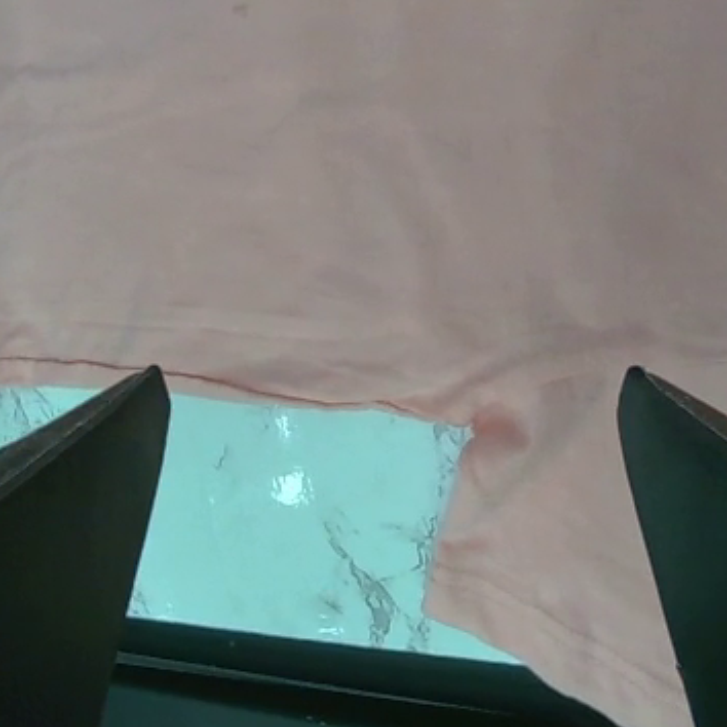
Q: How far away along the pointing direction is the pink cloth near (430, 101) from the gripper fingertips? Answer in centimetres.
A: The approach-axis offset between the TCP and the pink cloth near (430, 101) is 12.4 centimetres.
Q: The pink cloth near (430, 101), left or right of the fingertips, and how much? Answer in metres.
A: Seen from the wrist camera, the pink cloth near (430, 101) is offset from the fingertips by 0.012 metres to the right.
